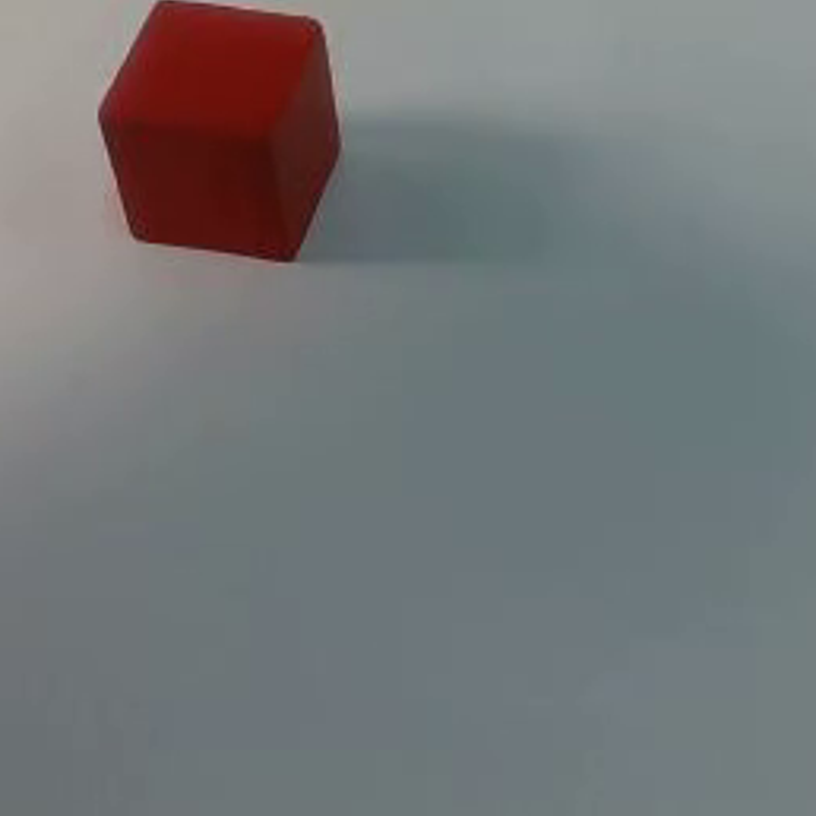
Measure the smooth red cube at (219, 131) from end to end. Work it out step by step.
Physical span ≈ 6.6 cm
Endpoints: (203, 249), (236, 11)
Apparent span = √((236 - 203)² + (249 - 11)²) = 240 px
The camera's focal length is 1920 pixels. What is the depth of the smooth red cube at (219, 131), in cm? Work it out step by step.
Distance = focal length · physical span / apparent span = 1920 · 6.6 / 240 = 52.8 cm
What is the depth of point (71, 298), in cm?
53.3
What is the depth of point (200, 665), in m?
0.453
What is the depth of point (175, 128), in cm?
50.3
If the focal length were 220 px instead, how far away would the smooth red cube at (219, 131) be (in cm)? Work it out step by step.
Distance = focal length · physical span / apparent span = 220 · 6.6 / 240 = 6.0 cm
